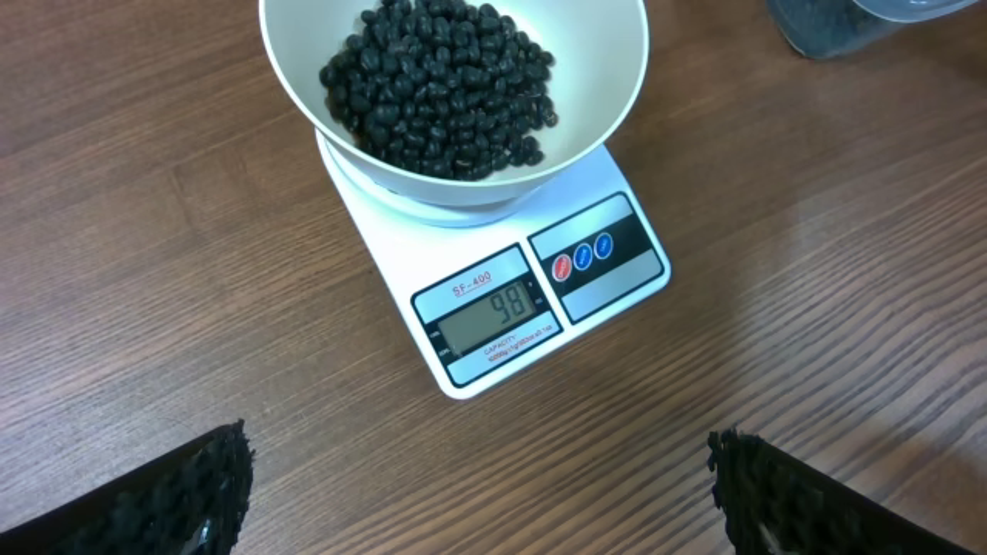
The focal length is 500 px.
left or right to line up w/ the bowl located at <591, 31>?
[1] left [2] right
[2] right

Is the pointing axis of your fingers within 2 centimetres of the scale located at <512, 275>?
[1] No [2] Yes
[1] No

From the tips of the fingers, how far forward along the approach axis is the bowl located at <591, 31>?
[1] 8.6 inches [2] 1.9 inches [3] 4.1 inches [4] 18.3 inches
[1] 8.6 inches

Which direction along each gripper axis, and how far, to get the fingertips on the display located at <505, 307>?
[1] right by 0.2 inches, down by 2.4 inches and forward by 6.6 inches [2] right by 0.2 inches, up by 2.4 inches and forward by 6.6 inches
[1] right by 0.2 inches, down by 2.4 inches and forward by 6.6 inches

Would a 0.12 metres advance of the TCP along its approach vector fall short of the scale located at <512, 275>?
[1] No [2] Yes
[2] Yes

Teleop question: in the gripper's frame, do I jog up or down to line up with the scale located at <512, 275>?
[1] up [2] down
[2] down

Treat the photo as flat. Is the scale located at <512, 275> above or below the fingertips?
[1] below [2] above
[2] above

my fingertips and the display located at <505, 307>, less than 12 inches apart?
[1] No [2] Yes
[2] Yes

